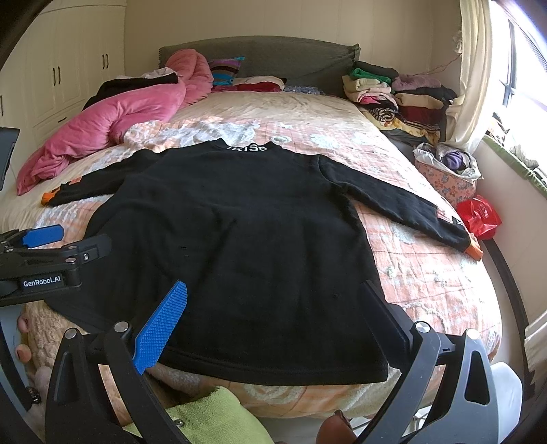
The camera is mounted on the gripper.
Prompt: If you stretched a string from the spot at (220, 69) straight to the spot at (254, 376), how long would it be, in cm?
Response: 210.8

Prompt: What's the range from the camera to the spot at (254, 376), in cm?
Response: 15.3

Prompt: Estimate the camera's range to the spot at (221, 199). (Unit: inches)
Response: 12.4

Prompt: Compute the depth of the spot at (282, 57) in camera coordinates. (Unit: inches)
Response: 61.2

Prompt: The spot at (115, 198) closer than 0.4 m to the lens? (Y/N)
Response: Y

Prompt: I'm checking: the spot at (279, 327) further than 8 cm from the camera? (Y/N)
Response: Y

